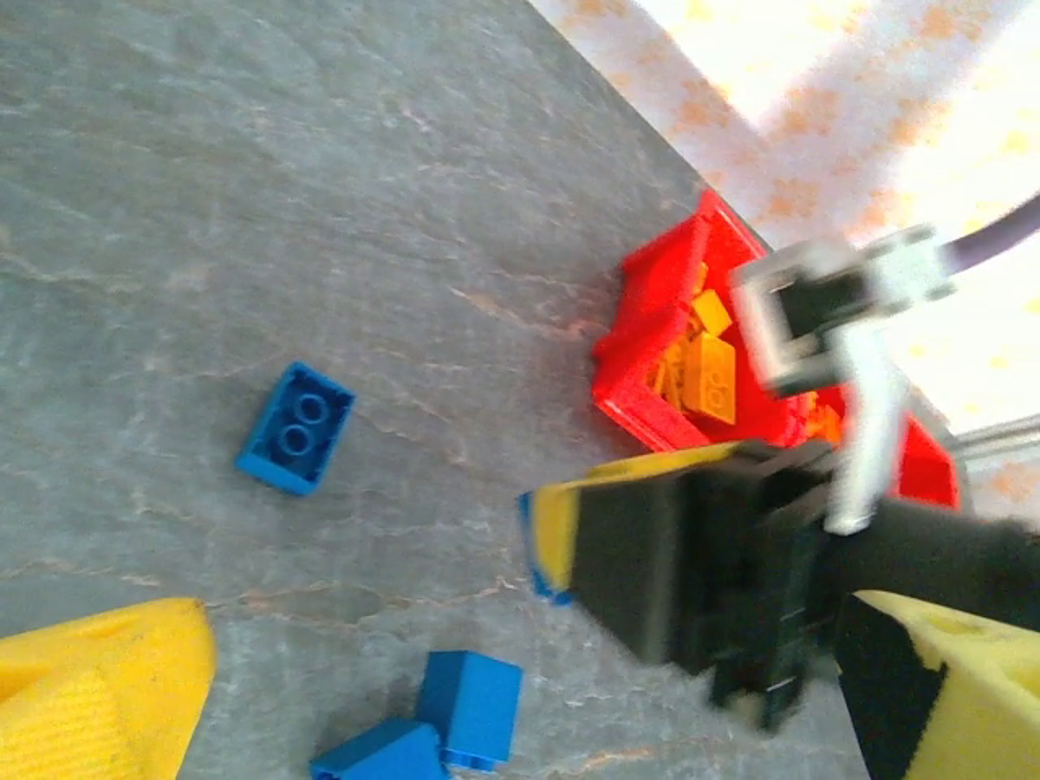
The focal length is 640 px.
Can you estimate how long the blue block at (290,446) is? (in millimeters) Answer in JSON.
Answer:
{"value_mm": 50}
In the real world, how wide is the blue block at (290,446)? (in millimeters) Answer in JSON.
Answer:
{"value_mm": 33}
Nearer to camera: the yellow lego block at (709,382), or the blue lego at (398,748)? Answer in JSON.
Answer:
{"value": "blue lego"}
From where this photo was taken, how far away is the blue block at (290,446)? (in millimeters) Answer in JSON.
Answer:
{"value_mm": 273}
